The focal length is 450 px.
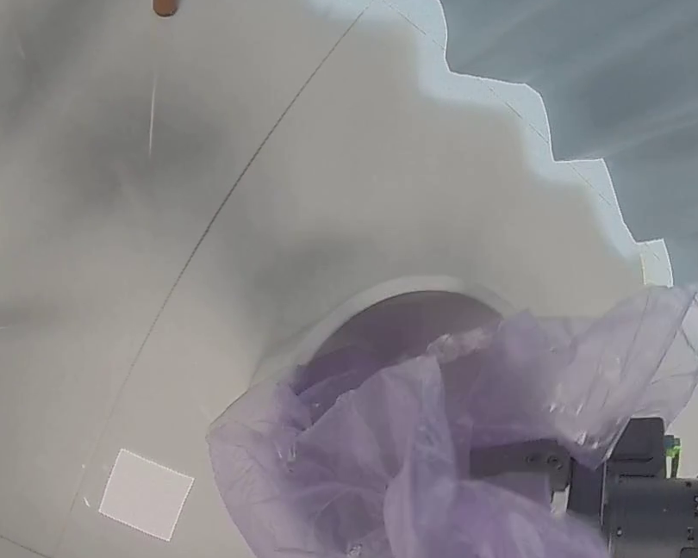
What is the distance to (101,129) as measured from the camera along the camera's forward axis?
1.441ft

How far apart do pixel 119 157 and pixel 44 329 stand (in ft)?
0.606

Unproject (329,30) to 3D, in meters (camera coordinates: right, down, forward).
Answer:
(-0.033, -0.320, 0.548)

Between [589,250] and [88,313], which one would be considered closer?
[88,313]

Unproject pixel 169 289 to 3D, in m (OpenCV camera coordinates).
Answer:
(-0.182, 0.009, 0.446)

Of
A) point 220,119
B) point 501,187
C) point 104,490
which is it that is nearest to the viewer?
point 104,490

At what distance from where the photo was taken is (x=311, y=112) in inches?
20.68

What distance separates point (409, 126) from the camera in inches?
22.58

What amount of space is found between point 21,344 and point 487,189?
1.920 ft

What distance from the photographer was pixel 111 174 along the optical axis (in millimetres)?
439

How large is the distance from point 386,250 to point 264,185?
15.9 centimetres

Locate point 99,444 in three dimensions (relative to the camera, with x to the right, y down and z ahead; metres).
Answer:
(-0.249, 0.155, 0.400)

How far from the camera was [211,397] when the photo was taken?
446mm

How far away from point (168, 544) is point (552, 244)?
645 millimetres

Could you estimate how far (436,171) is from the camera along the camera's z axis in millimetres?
579

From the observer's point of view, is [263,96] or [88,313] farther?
[263,96]

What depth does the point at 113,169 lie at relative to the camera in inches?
17.32

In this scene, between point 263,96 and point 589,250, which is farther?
point 589,250

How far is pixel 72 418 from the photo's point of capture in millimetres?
395

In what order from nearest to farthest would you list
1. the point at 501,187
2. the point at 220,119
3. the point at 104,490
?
the point at 104,490, the point at 220,119, the point at 501,187

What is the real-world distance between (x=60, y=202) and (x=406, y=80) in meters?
0.439

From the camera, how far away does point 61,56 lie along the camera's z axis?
16.92 inches

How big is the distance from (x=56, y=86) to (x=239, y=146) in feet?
0.694
